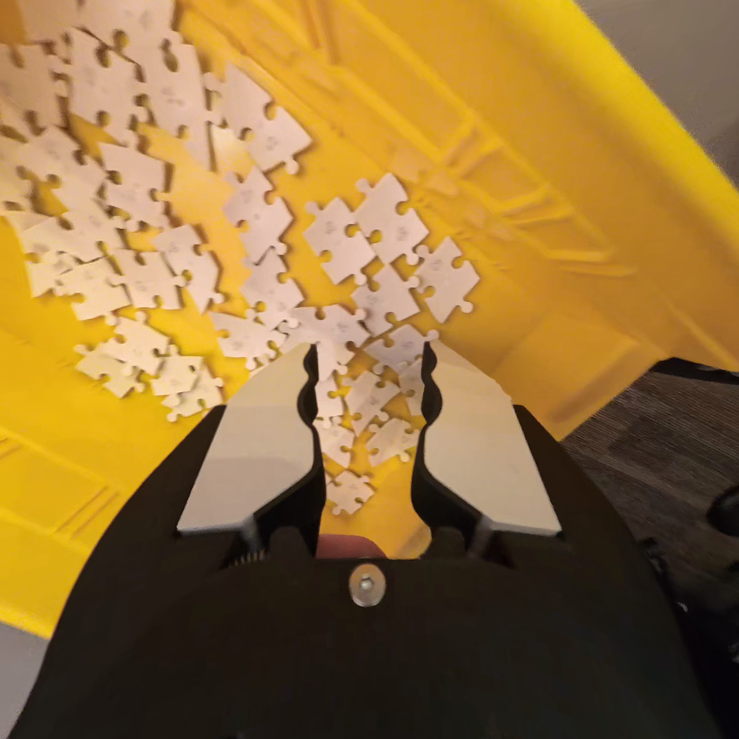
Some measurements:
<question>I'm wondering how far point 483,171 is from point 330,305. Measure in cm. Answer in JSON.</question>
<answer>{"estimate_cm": 9.3}</answer>
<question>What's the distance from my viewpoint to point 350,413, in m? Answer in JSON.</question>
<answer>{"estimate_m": 0.182}</answer>
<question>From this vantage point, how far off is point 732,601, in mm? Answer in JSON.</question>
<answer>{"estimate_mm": 1251}</answer>
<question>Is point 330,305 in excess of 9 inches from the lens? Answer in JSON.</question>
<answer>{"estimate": false}</answer>
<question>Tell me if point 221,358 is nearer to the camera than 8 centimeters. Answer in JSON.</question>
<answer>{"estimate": false}</answer>
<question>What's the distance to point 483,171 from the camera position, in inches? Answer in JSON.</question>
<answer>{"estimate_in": 3.2}</answer>
